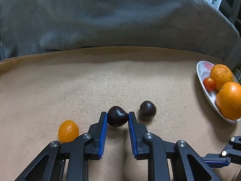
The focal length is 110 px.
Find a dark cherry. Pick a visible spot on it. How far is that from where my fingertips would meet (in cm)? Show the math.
Where the fingertips would meet: at (117, 115), depth ≈ 13.1 cm
Dark cherry: at (117, 116), depth ≈ 11.4 cm
Forward = object depth - fingertip depth = 11.4 - 13.1 = -1.7 cm
Right of the fingertips ≈ 0.0 cm
Down from the fingertips ≈ -0.4 cm
Distance = sqrt(forward^2 + right^2 + down^2) = sqrt((-1.7)^2 + 0.0^2 + (-0.4)^2) = 1.7 cm
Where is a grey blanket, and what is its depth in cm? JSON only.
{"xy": [102, 12], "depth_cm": 14.6}
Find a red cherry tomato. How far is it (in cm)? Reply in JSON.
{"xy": [209, 83], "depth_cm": 17.9}
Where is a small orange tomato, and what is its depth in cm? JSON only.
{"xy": [68, 131], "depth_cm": 10.4}
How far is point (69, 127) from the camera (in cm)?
10.7
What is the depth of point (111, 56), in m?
0.209
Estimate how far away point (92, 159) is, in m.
0.068
